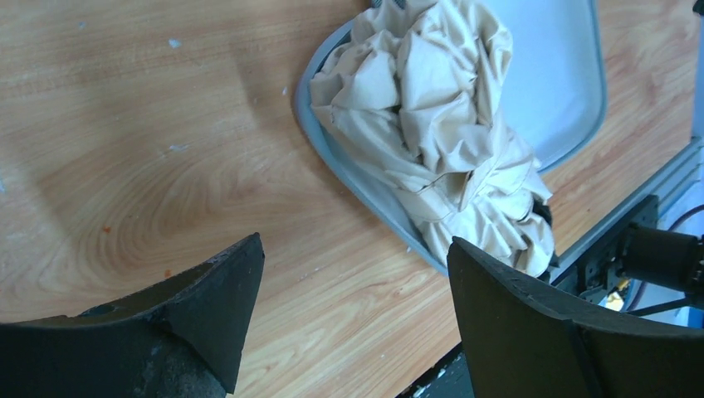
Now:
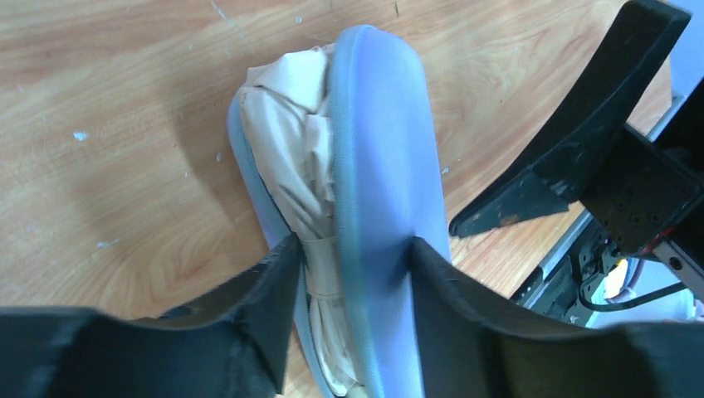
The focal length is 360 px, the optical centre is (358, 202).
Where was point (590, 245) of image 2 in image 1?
[597, 260]
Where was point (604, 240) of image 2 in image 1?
[611, 258]
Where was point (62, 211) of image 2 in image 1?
[147, 108]
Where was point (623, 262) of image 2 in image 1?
[625, 285]
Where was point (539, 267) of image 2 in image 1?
[547, 270]
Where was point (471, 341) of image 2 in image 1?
on the gripper
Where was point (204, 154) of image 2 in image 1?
[273, 86]
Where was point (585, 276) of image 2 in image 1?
[589, 288]
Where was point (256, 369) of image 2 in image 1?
on the gripper
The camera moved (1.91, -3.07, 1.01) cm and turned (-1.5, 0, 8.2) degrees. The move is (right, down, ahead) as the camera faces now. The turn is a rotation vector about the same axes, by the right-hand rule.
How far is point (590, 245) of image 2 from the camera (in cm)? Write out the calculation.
In image 1: (597, 260)
Lens distortion: small
Corrected for the turn = (597, 260) rotated by (1.5, 0, -8.2) degrees = (602, 216)
Disparity in y = 216 - 245 = -29 px
Pixels from centre = 216 - 202 = 14 px
Depth = (focal length * move down - pixels from centre * move ahead) / disparity = (360 * (-3.07) - 14 * 1.01) / (-29) = (-1105.2 - 14.14) / (-29) = -1119.34 / (-29) = 38.6 cm
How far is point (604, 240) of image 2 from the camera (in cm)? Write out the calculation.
In image 1: (611, 258)
Lens distortion: small
Corrected for the turn = (611, 258) rotated by (1.5, 0, -8.2) degrees = (615, 212)
Disparity in y = 212 - 240 = -28 px
Pixels from centre = 212 - 202 = 10 px
Depth = (focal length * move down - pixels from centre * move ahead) / disparity = (360 * (-3.07) - 10 * 1.01) / (-28) = (-1105.2 - 10.1) / (-28) = -1115.3 / (-28) = 39.8 cm
